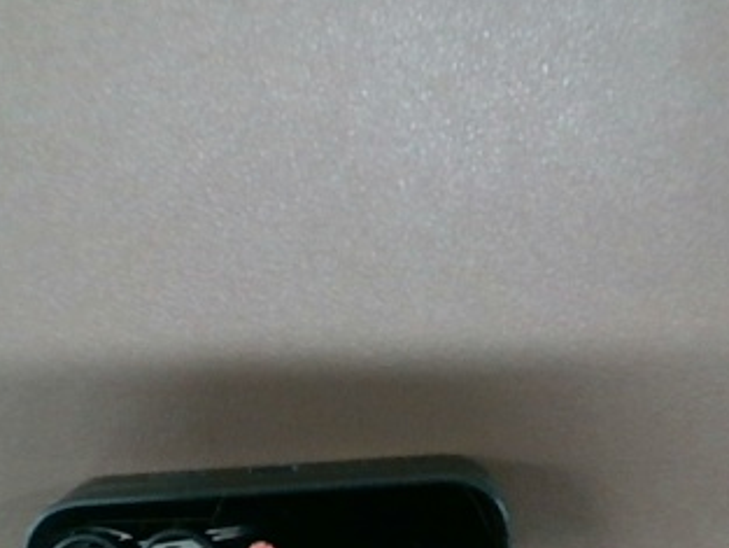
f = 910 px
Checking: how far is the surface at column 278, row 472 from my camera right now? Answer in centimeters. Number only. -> 13.8
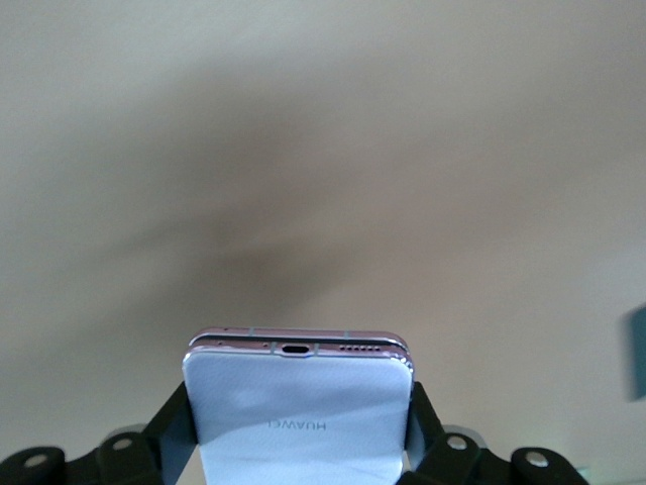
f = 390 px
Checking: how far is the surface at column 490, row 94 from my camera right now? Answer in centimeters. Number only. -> 26.8
